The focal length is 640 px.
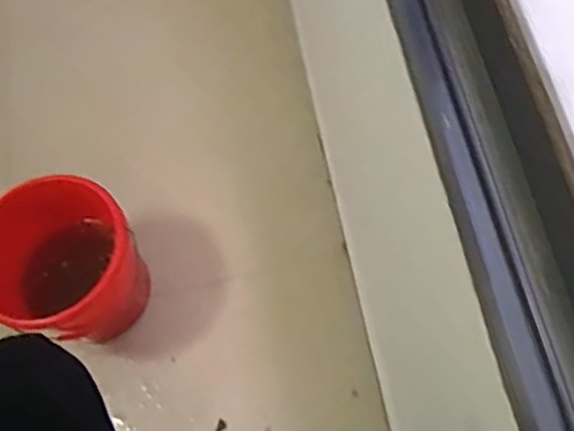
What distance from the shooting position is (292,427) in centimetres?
129.8

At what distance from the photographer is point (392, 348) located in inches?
51.68

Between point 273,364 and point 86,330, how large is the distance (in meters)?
0.38

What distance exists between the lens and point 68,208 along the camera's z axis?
1.34 metres

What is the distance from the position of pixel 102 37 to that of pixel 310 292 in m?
1.07

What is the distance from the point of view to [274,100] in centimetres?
164.0

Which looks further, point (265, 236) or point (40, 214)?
point (265, 236)

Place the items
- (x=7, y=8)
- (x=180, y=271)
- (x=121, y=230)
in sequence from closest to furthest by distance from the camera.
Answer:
1. (x=121, y=230)
2. (x=180, y=271)
3. (x=7, y=8)

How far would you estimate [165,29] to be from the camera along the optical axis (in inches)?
75.41

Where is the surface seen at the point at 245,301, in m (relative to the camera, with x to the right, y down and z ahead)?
(-0.089, 0.188, 1.412)

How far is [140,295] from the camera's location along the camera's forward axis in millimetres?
1392

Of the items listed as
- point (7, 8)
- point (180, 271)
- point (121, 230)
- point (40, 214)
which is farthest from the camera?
point (7, 8)

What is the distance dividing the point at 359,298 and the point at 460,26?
98.4 centimetres

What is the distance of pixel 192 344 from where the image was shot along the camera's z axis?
4.549 ft

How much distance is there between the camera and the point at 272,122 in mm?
1615

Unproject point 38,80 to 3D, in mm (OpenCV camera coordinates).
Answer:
(-742, -403, 1995)

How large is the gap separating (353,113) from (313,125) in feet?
0.34

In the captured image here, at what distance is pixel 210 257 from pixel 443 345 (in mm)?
553

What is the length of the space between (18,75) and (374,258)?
126.8 centimetres

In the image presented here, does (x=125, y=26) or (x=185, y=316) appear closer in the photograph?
(x=185, y=316)

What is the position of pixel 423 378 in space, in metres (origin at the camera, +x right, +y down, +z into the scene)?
(0.275, 0.329, 1.274)

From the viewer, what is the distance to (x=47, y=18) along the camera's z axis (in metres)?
1.97

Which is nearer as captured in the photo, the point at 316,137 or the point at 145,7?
the point at 316,137
